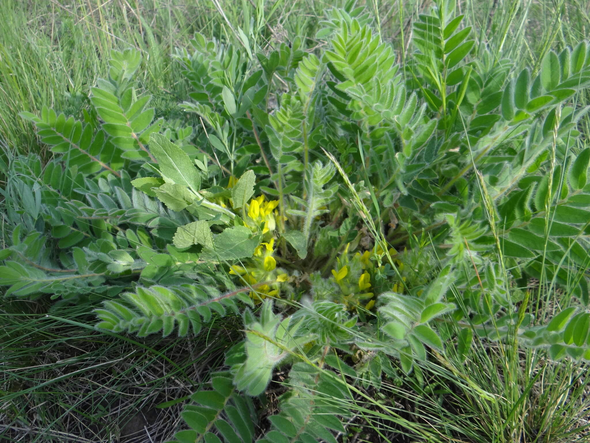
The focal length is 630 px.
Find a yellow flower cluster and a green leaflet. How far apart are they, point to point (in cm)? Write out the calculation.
Yellow flower cluster: at (261, 272), depth ≈ 51.9 cm
Green leaflet: at (174, 163), depth ≈ 49.6 cm
Offset across the image ≈ 11.0 cm
Depth offset = 51.9 - 49.6 = 2.3 cm
Straight-line distance = sqrt(offset across the image^2 + depth offset^2) = sqrt(11.0^2 + 2.3^2) = 11.2 cm
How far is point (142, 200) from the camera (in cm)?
53.7
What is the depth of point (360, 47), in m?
0.483
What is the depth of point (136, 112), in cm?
54.9
